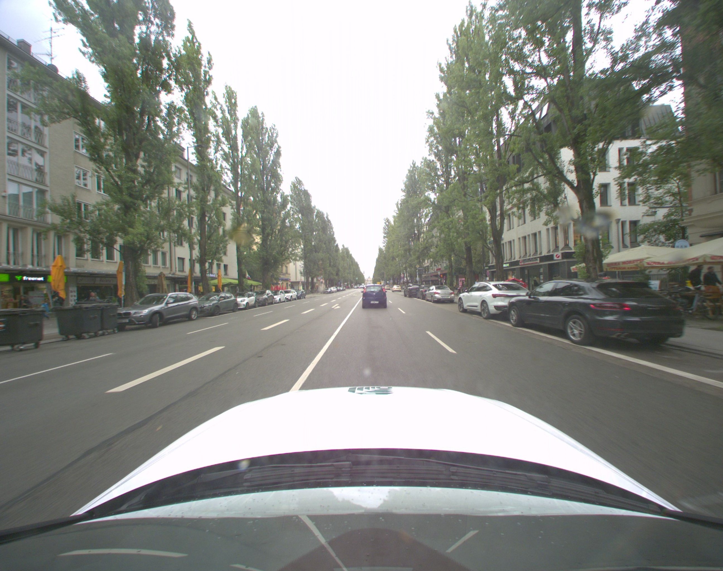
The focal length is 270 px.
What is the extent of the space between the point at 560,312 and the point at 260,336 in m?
8.70

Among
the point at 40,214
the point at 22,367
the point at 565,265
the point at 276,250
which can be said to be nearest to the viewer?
the point at 22,367

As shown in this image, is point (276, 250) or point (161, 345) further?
point (276, 250)

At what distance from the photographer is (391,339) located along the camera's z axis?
7.42 metres

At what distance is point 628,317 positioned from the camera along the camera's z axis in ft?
18.7

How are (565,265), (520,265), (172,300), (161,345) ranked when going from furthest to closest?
(520,265)
(565,265)
(172,300)
(161,345)

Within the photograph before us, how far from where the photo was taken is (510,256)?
34303 mm

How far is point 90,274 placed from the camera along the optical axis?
886 inches

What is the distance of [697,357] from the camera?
5248 mm

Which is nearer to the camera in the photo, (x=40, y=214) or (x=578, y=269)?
(x=578, y=269)

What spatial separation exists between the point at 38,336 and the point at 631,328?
16.7m

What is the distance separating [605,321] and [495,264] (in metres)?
17.4

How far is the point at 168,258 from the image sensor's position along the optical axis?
31496 millimetres

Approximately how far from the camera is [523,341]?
6927 mm

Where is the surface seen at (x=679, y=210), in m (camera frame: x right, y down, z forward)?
(22.62, -5.24, 19.54)

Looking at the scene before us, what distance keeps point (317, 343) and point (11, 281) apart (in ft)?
79.0

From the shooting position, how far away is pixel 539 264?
28236mm

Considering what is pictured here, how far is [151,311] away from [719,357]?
18.7m

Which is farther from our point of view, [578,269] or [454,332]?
[578,269]

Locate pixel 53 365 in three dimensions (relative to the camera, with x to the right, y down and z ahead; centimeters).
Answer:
(-732, 189, 631)

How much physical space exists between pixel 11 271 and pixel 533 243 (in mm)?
42812

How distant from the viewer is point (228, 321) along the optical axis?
14052 millimetres

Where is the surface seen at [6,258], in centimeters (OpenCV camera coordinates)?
(-2307, -158, 1733)
